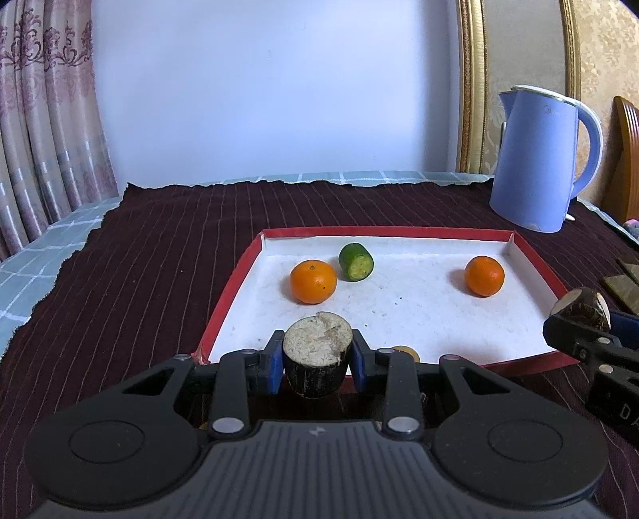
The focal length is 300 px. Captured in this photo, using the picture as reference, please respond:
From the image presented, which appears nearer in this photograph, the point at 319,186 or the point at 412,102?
the point at 319,186

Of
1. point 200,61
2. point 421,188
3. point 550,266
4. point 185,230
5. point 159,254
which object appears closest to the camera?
point 550,266

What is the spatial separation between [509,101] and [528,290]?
0.309 meters

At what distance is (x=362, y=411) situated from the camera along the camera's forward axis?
0.584ft

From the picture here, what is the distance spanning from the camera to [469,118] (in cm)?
62.2

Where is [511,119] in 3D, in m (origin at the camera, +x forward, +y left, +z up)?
(0.361, -0.310, 0.235)

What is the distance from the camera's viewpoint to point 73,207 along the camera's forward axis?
2.540ft

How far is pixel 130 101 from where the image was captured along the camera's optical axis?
2.489ft

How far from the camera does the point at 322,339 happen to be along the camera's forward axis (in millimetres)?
128

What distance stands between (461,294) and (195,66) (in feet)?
3.013

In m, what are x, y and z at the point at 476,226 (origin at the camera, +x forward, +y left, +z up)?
(0.397, -0.236, 0.059)

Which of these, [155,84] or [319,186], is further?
[155,84]

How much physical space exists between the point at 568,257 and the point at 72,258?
75.7 cm

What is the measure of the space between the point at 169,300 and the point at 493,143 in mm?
810

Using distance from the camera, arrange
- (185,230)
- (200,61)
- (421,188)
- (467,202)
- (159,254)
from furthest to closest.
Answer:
(200,61), (421,188), (467,202), (185,230), (159,254)

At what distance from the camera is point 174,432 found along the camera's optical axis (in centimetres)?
5.4

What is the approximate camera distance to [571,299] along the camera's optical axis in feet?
0.404

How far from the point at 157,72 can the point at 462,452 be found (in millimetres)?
1078

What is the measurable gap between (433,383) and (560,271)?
13.42 inches

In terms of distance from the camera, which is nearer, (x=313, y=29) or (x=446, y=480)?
(x=446, y=480)

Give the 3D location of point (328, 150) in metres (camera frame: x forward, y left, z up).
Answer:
(0.826, -0.033, 0.338)

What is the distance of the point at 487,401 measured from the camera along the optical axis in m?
0.062

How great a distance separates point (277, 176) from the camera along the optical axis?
622 mm
